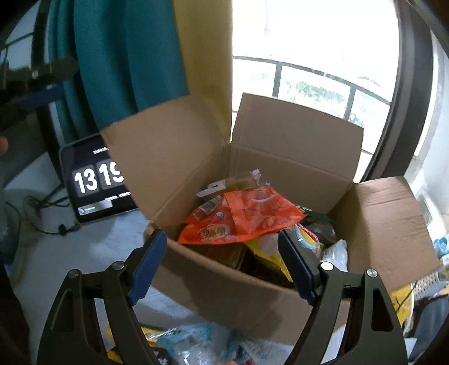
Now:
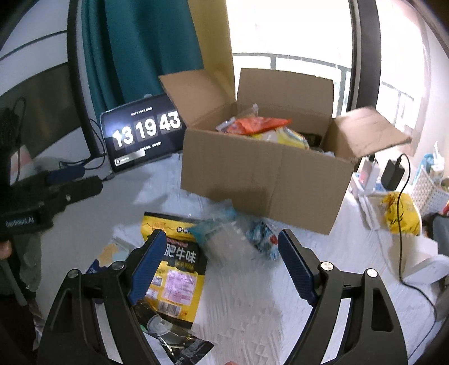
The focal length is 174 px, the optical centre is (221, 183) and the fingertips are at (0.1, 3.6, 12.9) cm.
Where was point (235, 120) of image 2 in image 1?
[224, 193]
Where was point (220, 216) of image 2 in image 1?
[192, 332]
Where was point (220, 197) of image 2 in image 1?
[195, 308]
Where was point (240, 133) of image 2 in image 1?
[227, 232]
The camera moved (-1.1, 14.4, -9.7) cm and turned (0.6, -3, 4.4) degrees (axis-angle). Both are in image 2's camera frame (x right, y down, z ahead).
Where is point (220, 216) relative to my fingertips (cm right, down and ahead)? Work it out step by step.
Match in image 1: (192, 332)
Lens distortion: too large to triangulate
Depth ≈ 24.7 cm
Right of the camera = (x - centre x) × depth / focal length = (220 - 221) × 24.7 / 174 = -0.1 cm
Down from the camera = (y - centre y) × depth / focal length = (216 - 183) × 24.7 / 174 = 4.7 cm
Offset = (right, down, depth) - fingertips = (-0.1, 4.7, 24.7) - (0.1, 3.6, 12.9) = (-0.2, 1.1, 11.8) cm
Between the fingers? no
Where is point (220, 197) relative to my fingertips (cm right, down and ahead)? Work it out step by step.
Match in image 1: (195, 308)
Lens distortion: too large to triangulate
Depth ≈ 27.8 cm
Right of the camera = (x - centre x) × depth / focal length = (220 - 221) × 27.8 / 174 = -0.2 cm
Down from the camera = (y - centre y) × depth / focal length = (197 - 183) × 27.8 / 174 = 2.2 cm
Offset = (right, down, depth) - fingertips = (-0.2, 2.2, 27.8) - (0.1, 3.6, 12.9) = (-0.3, -1.4, 14.9) cm
Between the fingers? no
